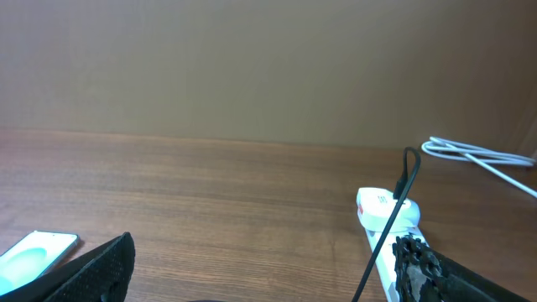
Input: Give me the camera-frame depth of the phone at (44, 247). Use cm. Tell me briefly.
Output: Maybe 32.3 cm.
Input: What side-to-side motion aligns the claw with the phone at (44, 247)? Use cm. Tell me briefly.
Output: Just about 26.7 cm left.
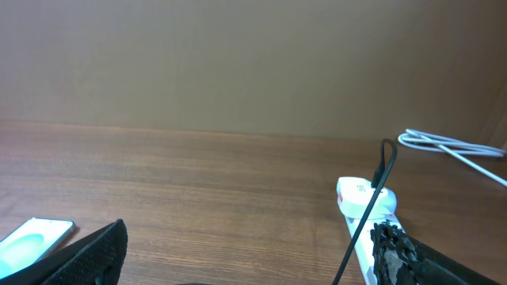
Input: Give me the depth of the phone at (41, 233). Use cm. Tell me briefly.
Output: Maybe 32.3 cm.
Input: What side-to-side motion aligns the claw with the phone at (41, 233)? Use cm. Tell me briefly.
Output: Just about 26.7 cm left.
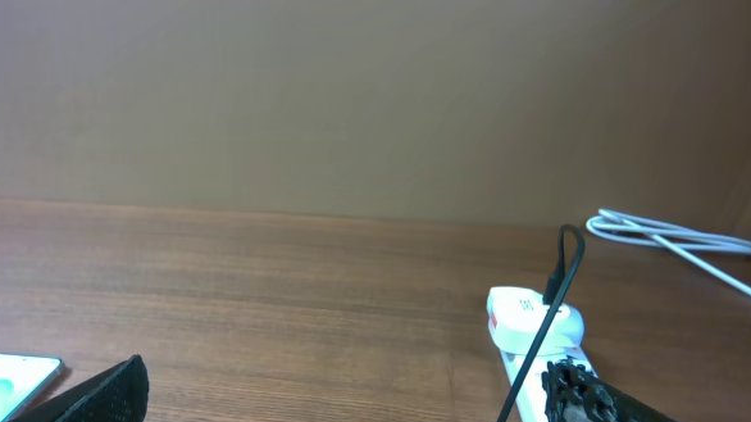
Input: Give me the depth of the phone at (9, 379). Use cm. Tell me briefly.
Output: Maybe 32.4 cm.
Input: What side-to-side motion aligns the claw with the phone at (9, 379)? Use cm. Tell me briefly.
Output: Just about 26.7 cm left.
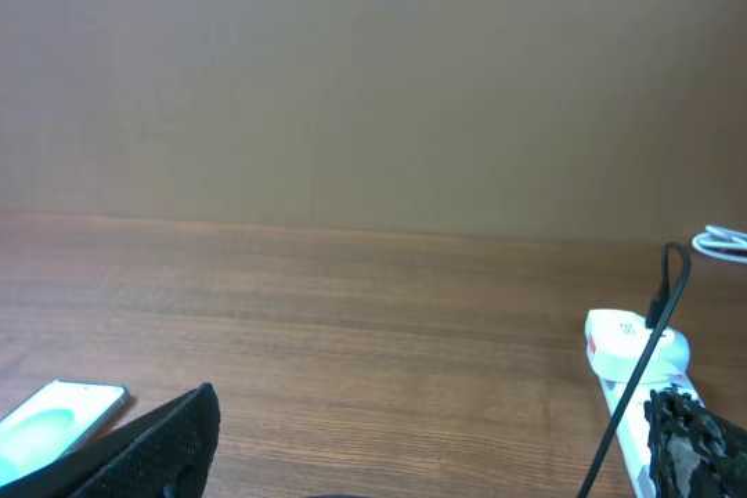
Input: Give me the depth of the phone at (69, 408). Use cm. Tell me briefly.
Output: Maybe 32.4 cm.
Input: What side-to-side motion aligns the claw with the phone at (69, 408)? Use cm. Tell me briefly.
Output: Just about 26.7 cm left.
